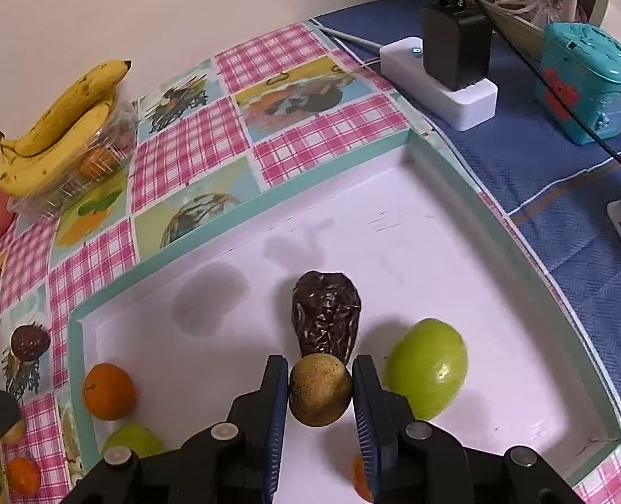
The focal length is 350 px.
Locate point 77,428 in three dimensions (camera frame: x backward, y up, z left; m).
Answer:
(-0.171, -0.113, 0.156)

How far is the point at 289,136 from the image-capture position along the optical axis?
0.27 metres

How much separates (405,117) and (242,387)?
0.23 m

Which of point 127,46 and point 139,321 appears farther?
point 127,46

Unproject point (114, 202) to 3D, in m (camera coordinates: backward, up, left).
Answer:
(-0.300, 0.051, 0.191)

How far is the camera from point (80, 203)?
32.4 cm

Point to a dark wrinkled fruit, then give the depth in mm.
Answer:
[325,314], 168 mm

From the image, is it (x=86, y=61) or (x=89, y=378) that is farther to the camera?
(x=86, y=61)

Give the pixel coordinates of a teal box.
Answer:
(590, 79)

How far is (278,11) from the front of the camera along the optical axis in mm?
387

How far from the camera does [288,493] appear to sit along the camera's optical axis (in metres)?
0.15

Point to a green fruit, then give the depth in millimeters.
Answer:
(425, 369), 138 millimeters

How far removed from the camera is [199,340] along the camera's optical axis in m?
0.21

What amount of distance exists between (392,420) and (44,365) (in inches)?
12.47

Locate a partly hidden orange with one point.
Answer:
(360, 477)

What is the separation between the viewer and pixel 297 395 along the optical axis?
0.11 m

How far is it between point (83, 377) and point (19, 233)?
1.026ft

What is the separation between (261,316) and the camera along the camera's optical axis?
20.7cm

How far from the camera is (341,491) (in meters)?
0.15

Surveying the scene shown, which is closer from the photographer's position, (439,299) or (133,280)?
(439,299)

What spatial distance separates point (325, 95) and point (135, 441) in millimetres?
298

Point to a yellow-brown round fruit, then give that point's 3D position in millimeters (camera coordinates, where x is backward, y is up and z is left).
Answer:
[320, 388], at (-106, -44, -3)
